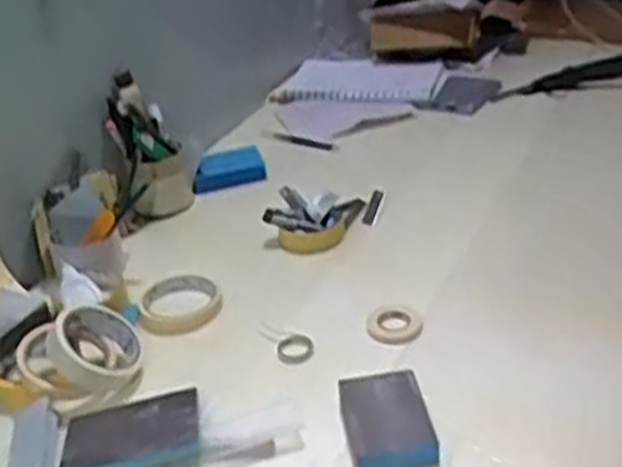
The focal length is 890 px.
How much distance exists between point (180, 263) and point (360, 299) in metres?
0.225

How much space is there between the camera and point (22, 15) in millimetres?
1056

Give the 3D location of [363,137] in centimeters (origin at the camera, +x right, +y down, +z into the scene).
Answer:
(7.2, -13.2, 121.5)

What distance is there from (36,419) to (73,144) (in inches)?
16.27

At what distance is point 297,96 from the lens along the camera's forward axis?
1.362 meters

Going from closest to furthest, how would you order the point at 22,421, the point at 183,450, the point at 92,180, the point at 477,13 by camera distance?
the point at 183,450, the point at 22,421, the point at 92,180, the point at 477,13

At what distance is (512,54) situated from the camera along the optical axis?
1.228m

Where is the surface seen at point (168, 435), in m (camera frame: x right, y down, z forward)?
(-0.122, 0.173, 0.764)

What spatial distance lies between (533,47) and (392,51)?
0.944ft

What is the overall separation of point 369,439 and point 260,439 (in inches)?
3.90

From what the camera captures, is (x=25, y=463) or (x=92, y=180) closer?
(x=25, y=463)

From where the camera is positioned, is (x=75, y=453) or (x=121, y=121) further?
(x=121, y=121)

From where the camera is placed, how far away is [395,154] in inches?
50.40

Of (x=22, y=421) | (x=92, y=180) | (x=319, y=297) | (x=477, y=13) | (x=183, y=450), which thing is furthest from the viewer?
(x=477, y=13)

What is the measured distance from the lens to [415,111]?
1255 mm

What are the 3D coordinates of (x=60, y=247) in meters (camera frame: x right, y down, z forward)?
(-0.287, 0.016, 1.025)

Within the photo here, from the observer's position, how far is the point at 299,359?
87.0cm

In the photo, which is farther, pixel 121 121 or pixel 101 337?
pixel 121 121

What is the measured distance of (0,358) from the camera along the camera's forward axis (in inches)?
35.60

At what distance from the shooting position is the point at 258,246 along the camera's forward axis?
102.6 centimetres

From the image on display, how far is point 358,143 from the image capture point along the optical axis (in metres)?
1.222

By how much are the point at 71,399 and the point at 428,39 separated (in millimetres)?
746

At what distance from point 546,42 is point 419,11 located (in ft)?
0.595
